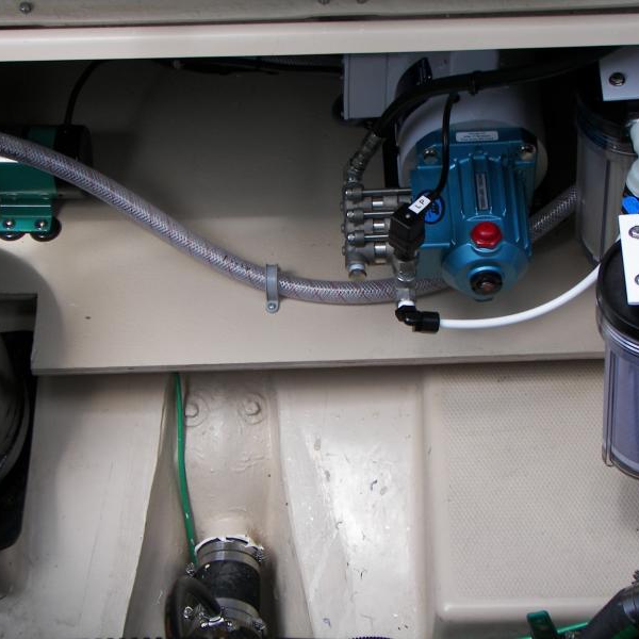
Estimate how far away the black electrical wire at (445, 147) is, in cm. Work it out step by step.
Edges: (453, 93), (436, 199)
True span ~ 11.5 cm
Span in the image = sqrt((453 - 436)**2 + (199 - 93)**2) = 107 px
Focal length ~ 1750 px
Distance = focal length * true span / span in the image = 1750 * 11.5 / 107 = 188.1 cm
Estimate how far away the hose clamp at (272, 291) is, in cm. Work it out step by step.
Edges: (271, 264), (273, 313)
True span ~ 5.6 cm
Span in the image = sqrt((273 - 271)**2 + (313 - 264)**2) = 49 px
Distance = focal length * true span / span in the image = 1750 * 5.6 / 49 = 200.0 cm
